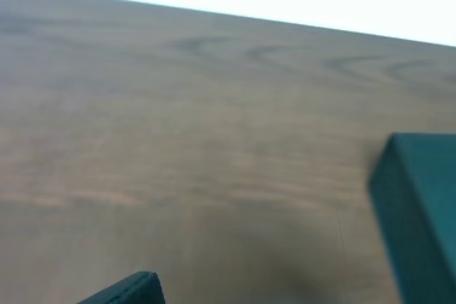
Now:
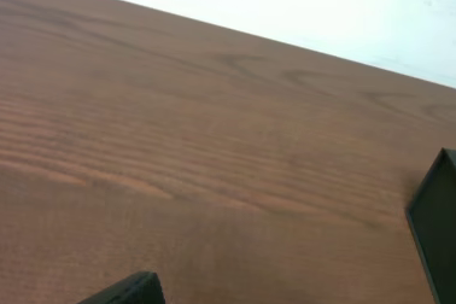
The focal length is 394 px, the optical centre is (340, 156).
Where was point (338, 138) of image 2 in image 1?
[302, 118]
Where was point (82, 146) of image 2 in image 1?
[60, 166]
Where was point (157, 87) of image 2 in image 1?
[122, 90]
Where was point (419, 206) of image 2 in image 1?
[376, 183]
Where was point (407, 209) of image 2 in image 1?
[367, 182]
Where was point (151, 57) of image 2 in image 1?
[111, 56]
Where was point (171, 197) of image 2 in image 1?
[149, 205]
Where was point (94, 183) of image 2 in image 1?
[78, 202]
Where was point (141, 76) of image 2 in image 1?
[105, 80]
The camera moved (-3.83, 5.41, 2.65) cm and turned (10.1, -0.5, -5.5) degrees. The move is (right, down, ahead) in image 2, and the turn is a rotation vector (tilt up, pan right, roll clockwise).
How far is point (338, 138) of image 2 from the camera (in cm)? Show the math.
Same point in image 1: (302, 118)
Lens distortion: small
Without the rotation = (302, 118) rotated by (-10.1, 0.5, 5.5) degrees = (306, 184)
Shift in y = 184 - 138 = 46 px
Pixels from centre = 184 - 156 = 28 px
Depth = (focal length * move down - pixels from centre * move ahead) / shift = (394 * 5.41 - 28 * 2.65) / 46 = (2131.54 - 74.2) / 46 = 2057.34 / 46 = 44.7 cm
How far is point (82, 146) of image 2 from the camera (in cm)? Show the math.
Same point in image 1: (60, 166)
Lens distortion: small
Without the rotation = (60, 166) rotated by (-10.1, 0.5, 5.5) degrees = (58, 209)
Shift in y = 209 - 146 = 63 px
Pixels from centre = 209 - 156 = 53 px
Depth = (focal length * move down - pixels from centre * move ahead) / shift = (394 * 5.41 - 53 * 2.65) / 63 = (2131.54 - 140.45) / 63 = 1991.09 / 63 = 31.6 cm
